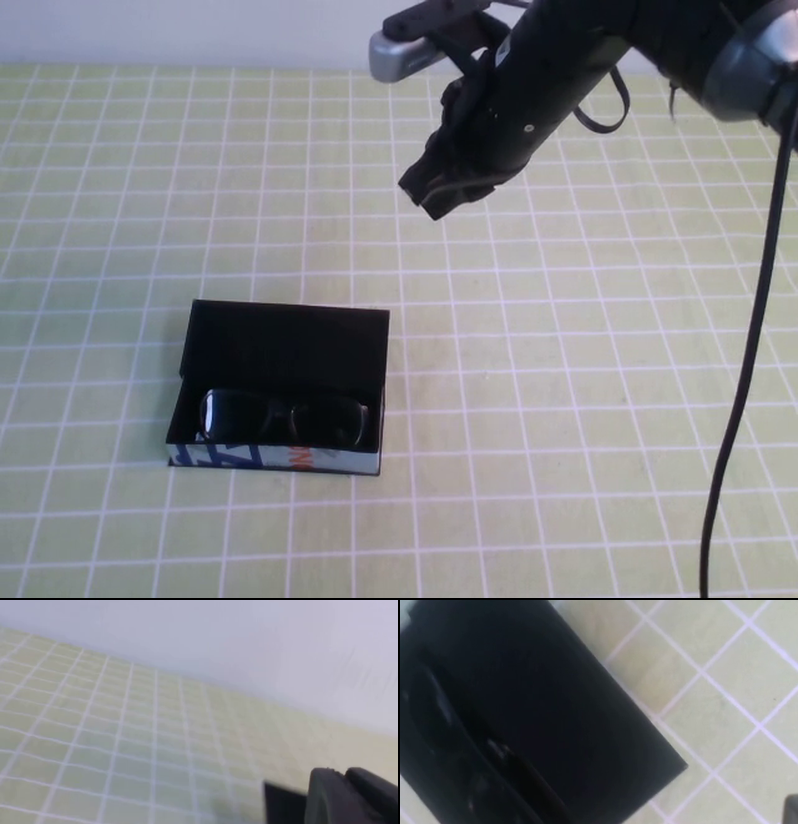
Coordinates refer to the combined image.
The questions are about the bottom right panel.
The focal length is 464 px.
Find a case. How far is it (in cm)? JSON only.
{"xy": [575, 706], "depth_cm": 24.5}
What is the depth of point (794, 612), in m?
0.284
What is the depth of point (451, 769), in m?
0.268
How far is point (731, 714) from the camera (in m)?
0.287
